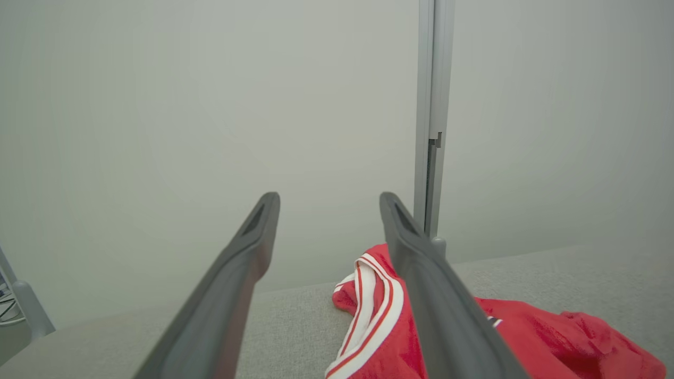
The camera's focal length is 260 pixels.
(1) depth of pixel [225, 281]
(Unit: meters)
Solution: The z-distance from the camera to pixel [225, 281] is 0.067 meters.
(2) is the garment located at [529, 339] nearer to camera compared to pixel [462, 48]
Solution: yep
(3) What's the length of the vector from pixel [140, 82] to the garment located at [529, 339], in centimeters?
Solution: Straight-line distance, pixel [140, 82] to the garment located at [529, 339]: 65.7 centimeters.
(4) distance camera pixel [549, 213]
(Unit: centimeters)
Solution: The range from the camera to pixel [549, 213] is 64.0 centimeters.
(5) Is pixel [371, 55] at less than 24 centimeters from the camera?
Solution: nope
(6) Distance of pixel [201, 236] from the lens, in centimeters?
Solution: Looking through the camera, pixel [201, 236] is about 58.1 centimeters away.
